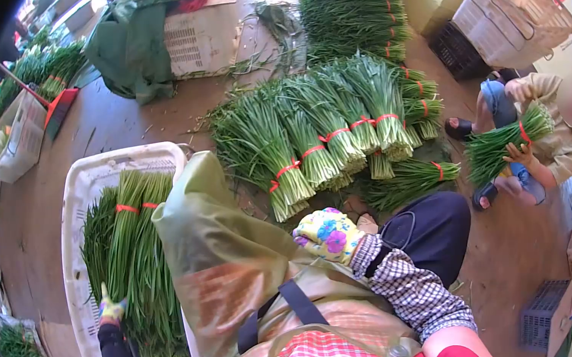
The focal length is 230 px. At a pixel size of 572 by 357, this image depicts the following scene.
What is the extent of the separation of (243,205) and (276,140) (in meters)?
0.266

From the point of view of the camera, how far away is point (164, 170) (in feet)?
2.105

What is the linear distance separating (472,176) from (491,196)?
1.215 feet

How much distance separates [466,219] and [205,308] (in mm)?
532

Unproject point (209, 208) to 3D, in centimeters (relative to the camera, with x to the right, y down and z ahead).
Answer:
(-13.4, 5.0, 38.9)

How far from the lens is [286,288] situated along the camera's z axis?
0.357 m

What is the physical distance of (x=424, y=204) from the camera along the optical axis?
1.439 ft

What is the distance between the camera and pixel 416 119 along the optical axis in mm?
945

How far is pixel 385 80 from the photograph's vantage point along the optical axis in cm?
78.0

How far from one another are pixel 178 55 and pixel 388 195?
110.1 cm

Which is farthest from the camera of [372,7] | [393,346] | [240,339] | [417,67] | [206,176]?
[417,67]

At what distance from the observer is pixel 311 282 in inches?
13.63

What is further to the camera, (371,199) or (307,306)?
(371,199)

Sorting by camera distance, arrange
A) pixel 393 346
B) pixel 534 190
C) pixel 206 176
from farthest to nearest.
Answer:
pixel 534 190 > pixel 206 176 > pixel 393 346

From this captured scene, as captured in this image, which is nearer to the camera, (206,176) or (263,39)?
(206,176)

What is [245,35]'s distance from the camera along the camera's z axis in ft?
3.845

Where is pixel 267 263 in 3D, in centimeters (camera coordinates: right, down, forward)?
(-3.9, 15.9, 42.3)

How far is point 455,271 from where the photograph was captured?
372 mm

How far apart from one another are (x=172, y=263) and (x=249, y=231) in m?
0.199

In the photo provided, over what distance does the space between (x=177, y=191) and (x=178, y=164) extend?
140 mm

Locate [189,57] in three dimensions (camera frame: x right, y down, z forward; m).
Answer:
(-0.458, -0.557, 0.907)

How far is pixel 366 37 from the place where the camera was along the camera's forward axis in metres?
0.993
